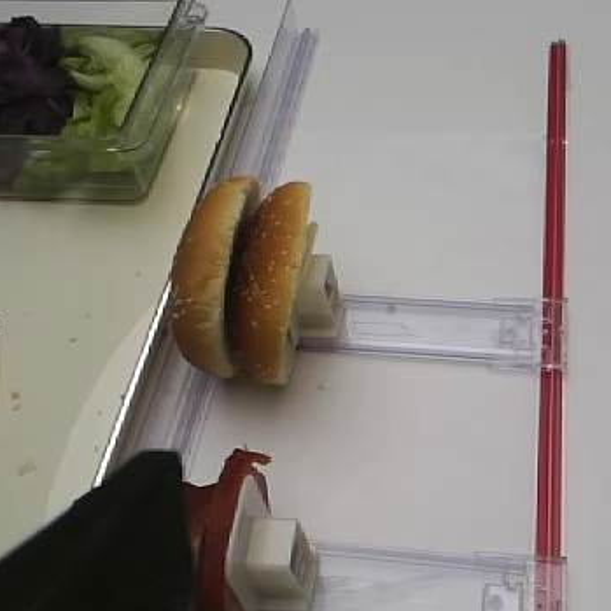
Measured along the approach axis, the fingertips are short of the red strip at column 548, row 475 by 212 mm.
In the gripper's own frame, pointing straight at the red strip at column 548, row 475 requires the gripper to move down.
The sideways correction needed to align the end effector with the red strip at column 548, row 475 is 57 mm right.
